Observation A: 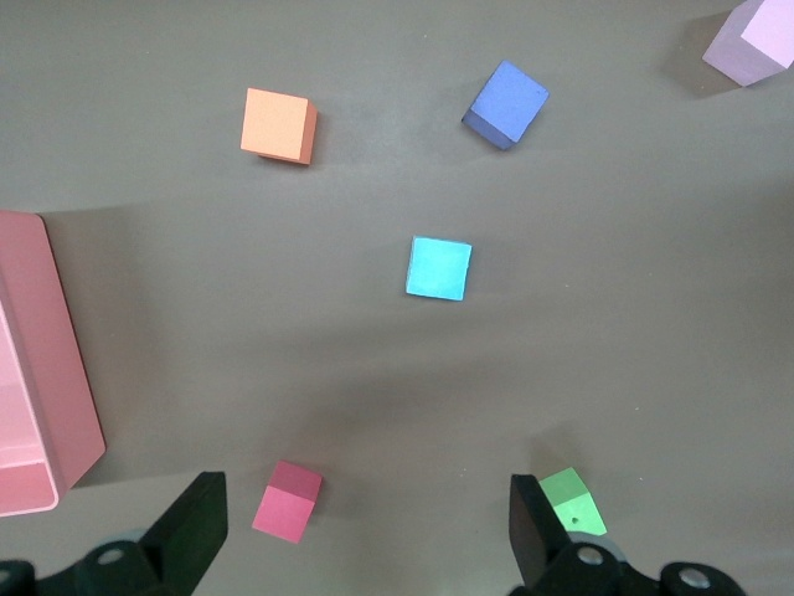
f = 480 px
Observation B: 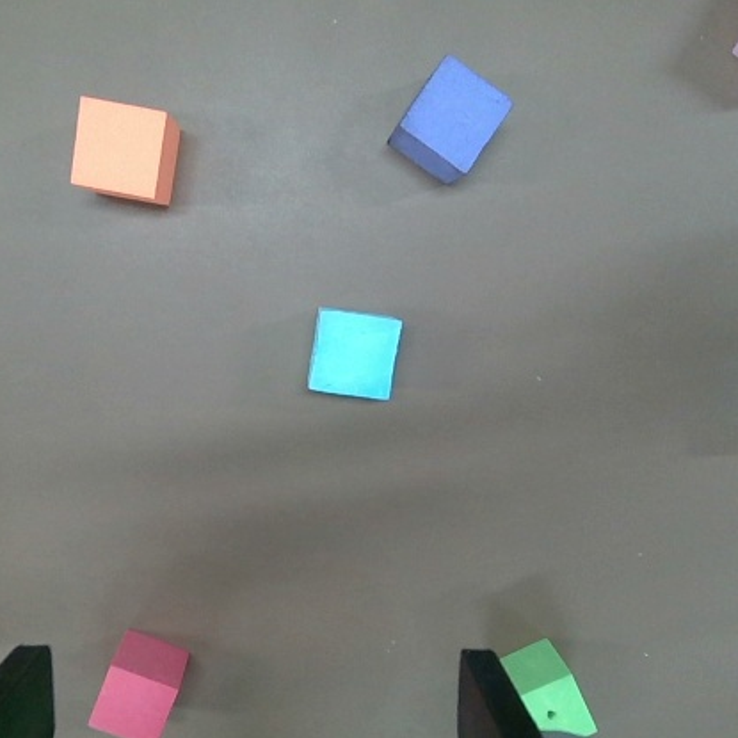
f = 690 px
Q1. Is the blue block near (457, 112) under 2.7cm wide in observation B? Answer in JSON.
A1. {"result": false}

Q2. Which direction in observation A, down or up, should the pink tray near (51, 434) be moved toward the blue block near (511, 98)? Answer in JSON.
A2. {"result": "up"}

